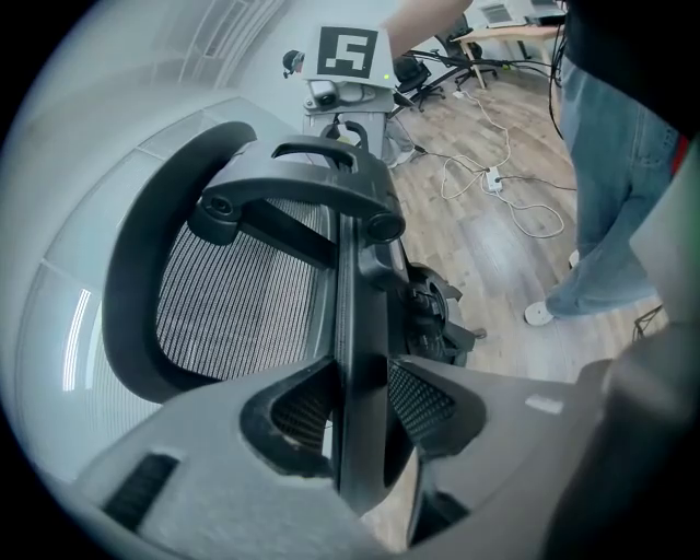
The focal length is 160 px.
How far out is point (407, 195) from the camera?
1447mm

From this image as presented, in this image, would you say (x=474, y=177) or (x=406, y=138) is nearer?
(x=474, y=177)

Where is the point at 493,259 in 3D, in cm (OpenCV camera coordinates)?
(80.6, -10.6, 77.4)

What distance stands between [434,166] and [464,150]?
0.310 m

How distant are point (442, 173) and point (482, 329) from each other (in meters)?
1.283

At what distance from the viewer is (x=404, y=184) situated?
4.987 ft

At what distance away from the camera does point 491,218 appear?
2.703 ft

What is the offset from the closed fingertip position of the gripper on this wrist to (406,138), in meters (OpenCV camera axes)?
(0.552, -1.526, 1.270)

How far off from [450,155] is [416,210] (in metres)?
0.645

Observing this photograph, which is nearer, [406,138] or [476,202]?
[476,202]

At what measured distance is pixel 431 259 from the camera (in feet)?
3.587

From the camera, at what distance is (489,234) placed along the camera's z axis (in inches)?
32.24

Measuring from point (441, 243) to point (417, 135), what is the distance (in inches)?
64.66

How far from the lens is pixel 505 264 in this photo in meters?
0.716

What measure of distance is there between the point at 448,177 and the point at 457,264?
78.3 cm

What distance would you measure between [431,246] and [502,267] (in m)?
0.499

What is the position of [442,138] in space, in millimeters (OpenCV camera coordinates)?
(929, -1457, 1280)

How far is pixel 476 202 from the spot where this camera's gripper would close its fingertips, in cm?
129.8

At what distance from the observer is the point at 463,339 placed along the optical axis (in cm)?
45.6

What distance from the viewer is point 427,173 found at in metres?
1.326

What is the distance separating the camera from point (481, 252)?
83.8 cm

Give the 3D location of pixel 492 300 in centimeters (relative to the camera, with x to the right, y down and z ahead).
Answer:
(75.4, 11.9, 73.0)
